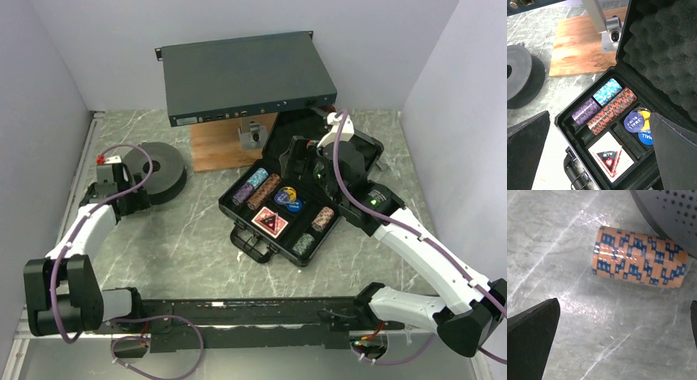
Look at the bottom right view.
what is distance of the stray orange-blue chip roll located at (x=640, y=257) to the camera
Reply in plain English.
That's 16.1 cm.
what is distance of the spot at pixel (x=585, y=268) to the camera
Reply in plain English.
That's 21.0 cm.
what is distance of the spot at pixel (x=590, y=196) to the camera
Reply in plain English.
That's 19.5 cm.
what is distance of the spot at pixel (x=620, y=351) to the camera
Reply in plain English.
That's 22.3 cm.
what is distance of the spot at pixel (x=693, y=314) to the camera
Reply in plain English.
That's 13.8 cm.
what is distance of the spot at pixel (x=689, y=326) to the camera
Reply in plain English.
That's 20.7 cm.
